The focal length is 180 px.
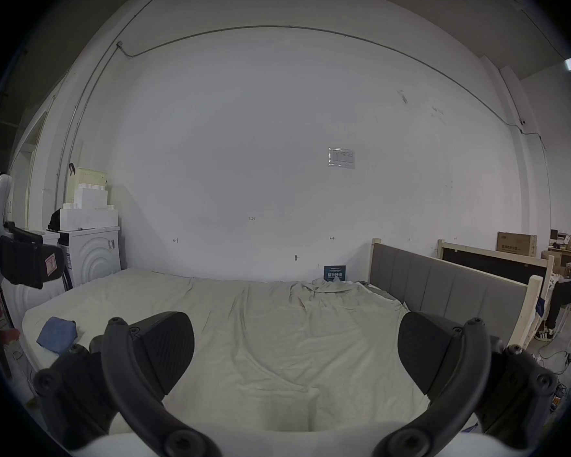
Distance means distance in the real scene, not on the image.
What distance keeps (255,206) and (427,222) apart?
1.563 meters

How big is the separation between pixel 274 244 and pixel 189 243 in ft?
2.230

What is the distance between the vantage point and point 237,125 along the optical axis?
131.0cm

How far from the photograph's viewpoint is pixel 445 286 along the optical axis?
535 millimetres

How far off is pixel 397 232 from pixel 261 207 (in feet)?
3.818

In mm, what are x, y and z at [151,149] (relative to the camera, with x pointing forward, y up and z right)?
(1293, 711, -1235)

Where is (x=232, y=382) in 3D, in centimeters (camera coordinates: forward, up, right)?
(39.7, -44.1, -15.8)

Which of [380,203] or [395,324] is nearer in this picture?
[395,324]

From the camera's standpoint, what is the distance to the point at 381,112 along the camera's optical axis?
1.334 metres

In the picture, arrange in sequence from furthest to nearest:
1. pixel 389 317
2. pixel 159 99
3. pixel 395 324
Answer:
pixel 159 99 → pixel 389 317 → pixel 395 324

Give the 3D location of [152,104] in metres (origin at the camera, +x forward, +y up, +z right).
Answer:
(1.263, 1.229, -1.355)

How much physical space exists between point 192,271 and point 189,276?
5.4cm

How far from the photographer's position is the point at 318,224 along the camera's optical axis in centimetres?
136.8

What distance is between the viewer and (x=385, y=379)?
0.376 m

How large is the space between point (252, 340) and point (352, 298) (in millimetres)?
630

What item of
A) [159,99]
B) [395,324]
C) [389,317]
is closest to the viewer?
[395,324]

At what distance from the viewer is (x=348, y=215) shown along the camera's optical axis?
1372mm

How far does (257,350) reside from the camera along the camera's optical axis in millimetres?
553

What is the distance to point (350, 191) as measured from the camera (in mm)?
1364

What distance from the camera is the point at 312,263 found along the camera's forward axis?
1.378m

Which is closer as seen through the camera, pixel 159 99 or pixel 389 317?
pixel 389 317

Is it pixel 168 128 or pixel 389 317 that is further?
pixel 168 128

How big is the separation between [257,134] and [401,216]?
1.381 metres
